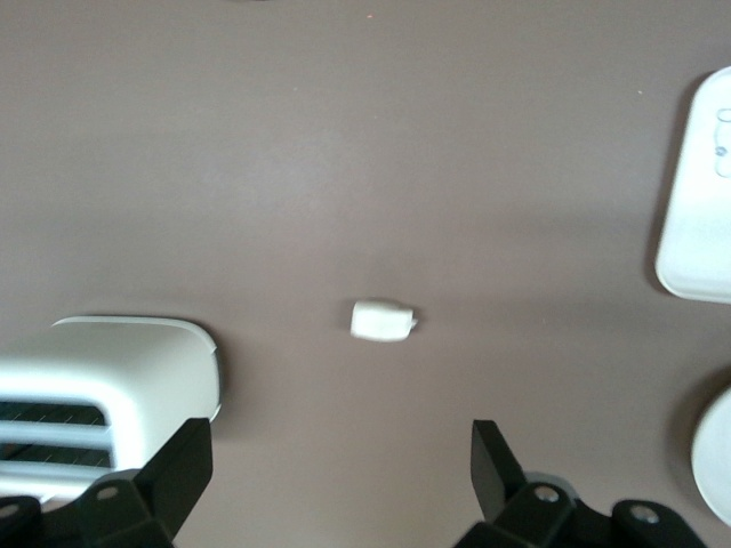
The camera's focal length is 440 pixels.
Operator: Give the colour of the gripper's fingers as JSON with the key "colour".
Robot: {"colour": "black"}
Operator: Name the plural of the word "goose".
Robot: Geese
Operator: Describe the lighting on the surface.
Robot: The lighting is soft and fairly dim, with gentle shadows around the objects.
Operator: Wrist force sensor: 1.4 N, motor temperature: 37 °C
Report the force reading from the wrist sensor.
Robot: The wrist force sensor reads 1.4 N.
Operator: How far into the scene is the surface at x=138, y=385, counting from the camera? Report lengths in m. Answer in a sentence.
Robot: The depth of the surface at x=138, y=385 is 0.396 meters.
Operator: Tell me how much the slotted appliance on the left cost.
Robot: I can't tell what it cost from a photo.
